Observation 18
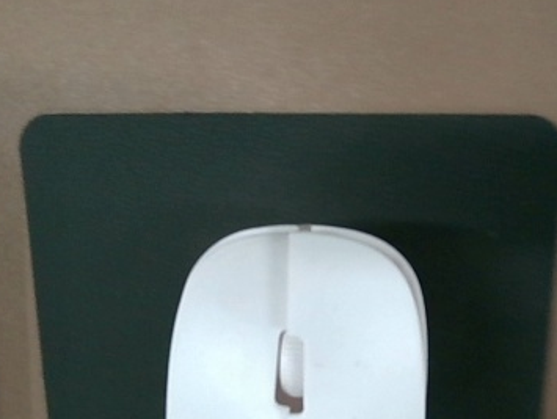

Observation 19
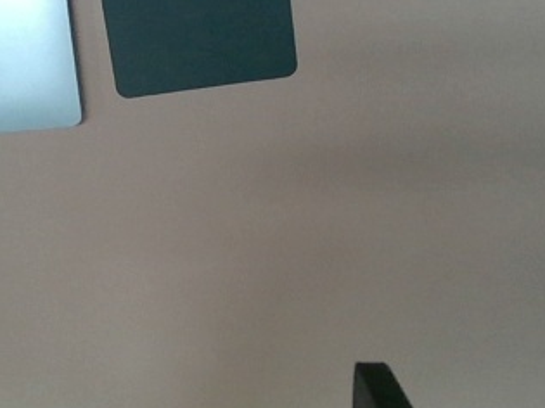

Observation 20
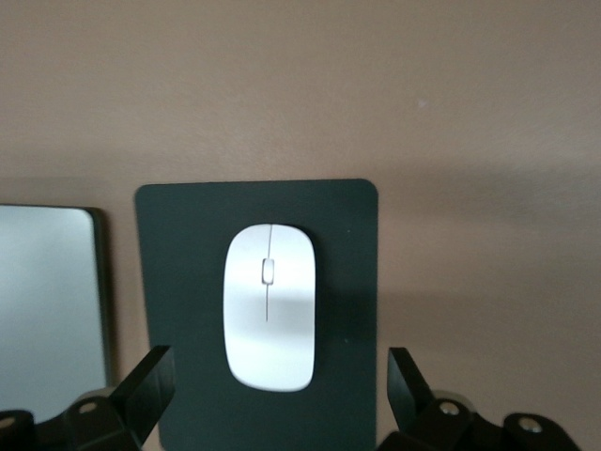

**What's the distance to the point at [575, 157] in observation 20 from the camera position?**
20.6 centimetres

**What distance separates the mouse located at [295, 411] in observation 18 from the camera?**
13.3 centimetres

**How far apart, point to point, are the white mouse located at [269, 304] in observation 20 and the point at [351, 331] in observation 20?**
5.9 centimetres

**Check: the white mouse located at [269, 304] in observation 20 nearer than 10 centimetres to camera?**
Nope

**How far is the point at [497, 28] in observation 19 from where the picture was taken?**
60.8 centimetres

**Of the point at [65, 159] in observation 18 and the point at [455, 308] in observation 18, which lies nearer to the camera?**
The point at [455, 308] in observation 18

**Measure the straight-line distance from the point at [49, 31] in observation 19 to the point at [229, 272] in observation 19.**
28.3 centimetres

